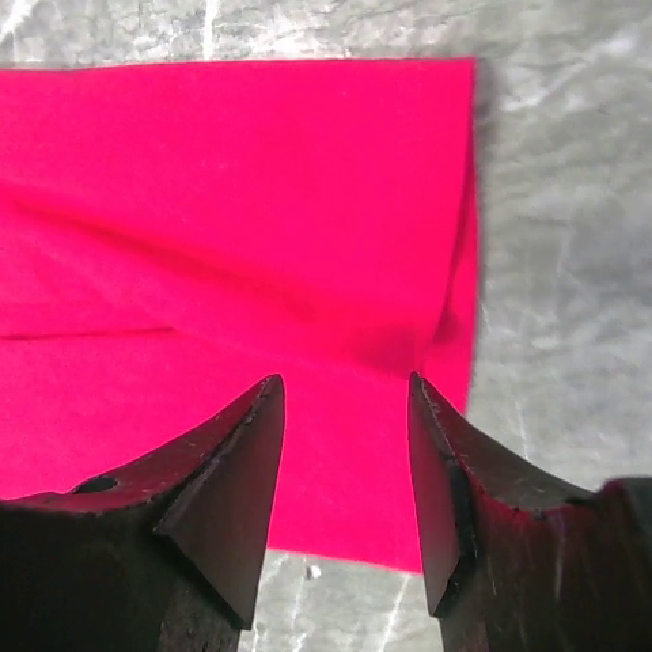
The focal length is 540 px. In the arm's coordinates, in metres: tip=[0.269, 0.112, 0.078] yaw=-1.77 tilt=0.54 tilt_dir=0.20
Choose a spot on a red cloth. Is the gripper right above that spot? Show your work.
Red cloth: at (151, 238)
Spot straight below the gripper: (388, 313)
Offset right in the picture ≈ -0.094 m
Offset up in the picture ≈ 0.027 m
Picture right, in the arm's axes = (cos(yaw), sin(yaw)) = (cos(-1.77), sin(-1.77)) = (-0.198, -0.980)
Picture up, in the arm's axes = (-sin(yaw), cos(yaw)) = (0.980, -0.198)
Move = offset right · picture right + offset up · picture up = -0.094 · (-0.198, -0.980) + 0.027 · (0.980, -0.198) = (0.045, 0.087) m
New position = tip + move = (0.269, 0.112) + (0.045, 0.087) = (0.314, 0.199) m
Length of the move = √(0.045² + 0.087²) = 0.098 m
Lined up (within 0.02 m)? 0.098 ≥ 0.02, so no
